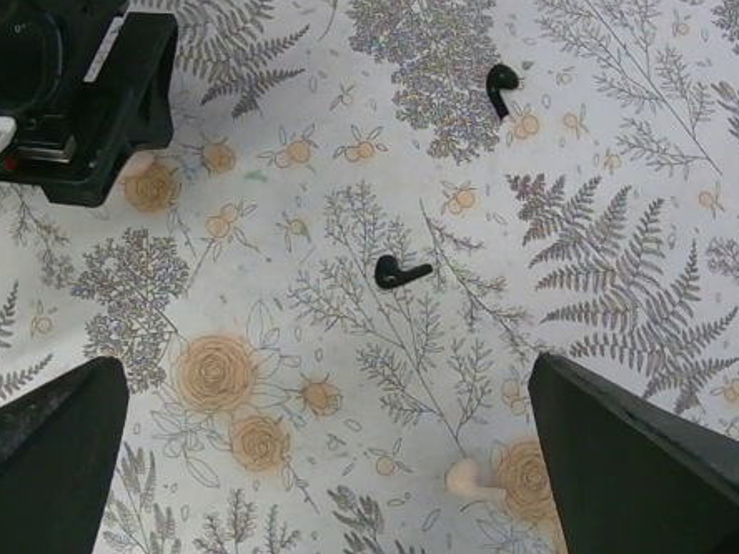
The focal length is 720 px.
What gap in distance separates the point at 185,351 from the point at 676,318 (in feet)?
0.866

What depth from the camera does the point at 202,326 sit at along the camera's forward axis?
36.8 cm

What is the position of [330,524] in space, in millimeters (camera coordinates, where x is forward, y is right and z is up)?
(354, -20, -123)

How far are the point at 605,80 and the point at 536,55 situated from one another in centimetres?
4.2

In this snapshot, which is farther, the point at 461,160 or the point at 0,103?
the point at 461,160

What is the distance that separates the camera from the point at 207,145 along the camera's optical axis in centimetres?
39.0

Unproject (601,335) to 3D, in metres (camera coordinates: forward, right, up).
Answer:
(0.393, 0.124, -0.031)

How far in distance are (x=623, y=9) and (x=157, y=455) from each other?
1.210 ft

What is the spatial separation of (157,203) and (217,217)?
0.033 meters

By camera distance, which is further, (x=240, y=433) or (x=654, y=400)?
(x=654, y=400)

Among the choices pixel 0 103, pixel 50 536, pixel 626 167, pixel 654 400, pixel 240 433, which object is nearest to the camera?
pixel 50 536

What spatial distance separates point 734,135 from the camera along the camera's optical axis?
0.430 meters

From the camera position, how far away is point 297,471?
1.174ft

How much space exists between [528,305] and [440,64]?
14.7cm

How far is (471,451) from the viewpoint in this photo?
370 mm

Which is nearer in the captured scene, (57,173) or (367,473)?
(57,173)

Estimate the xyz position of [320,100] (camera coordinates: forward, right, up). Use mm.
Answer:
(404, -28, 99)

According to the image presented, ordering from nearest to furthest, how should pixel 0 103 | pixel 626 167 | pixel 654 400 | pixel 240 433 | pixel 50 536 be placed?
pixel 50 536, pixel 0 103, pixel 240 433, pixel 654 400, pixel 626 167

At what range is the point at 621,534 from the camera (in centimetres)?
10.6

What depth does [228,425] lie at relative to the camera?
1.177ft

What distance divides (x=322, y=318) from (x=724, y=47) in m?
0.294

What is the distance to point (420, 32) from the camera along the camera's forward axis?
16.56 inches

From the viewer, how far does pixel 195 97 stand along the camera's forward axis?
1.297 ft
